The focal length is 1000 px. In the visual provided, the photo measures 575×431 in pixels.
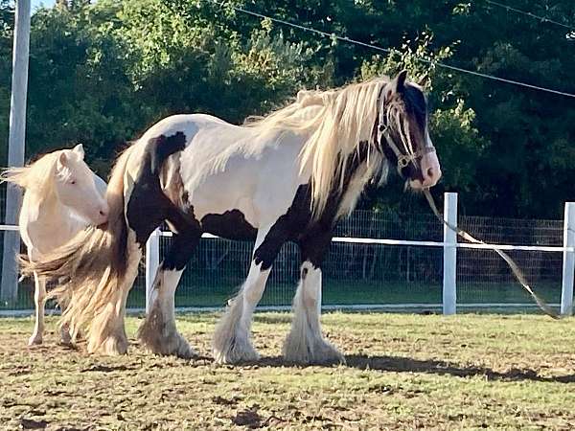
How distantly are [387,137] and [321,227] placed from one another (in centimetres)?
92

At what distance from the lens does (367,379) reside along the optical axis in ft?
21.4

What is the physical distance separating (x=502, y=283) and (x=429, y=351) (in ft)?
38.0

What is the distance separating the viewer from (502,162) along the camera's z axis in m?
26.3

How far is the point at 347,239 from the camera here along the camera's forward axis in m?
13.9

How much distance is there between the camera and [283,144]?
754 cm

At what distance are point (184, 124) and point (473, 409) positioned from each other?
3667 mm

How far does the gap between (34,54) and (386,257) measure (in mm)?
8463

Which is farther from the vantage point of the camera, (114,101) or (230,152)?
(114,101)

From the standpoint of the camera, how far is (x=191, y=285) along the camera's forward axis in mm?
17125

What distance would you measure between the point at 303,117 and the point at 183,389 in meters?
2.56

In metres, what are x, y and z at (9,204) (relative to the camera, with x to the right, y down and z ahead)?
(-4.32, -0.17, 15.54)

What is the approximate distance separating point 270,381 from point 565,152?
2075 centimetres

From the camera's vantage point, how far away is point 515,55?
26.0 meters

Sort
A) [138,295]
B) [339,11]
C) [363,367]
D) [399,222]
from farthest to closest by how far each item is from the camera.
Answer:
1. [339,11]
2. [399,222]
3. [138,295]
4. [363,367]

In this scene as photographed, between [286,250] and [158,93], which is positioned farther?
[158,93]

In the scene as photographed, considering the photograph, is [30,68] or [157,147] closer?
[157,147]

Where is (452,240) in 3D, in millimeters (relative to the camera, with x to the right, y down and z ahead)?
(2410, 370, 14586)

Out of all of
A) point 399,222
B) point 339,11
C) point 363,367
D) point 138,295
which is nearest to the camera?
point 363,367

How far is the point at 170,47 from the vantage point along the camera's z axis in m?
22.0

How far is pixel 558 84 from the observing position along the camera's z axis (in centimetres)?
2667

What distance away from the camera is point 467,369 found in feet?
24.0

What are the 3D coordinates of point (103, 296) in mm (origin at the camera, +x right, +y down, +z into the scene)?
(-1476, 651, 8047)
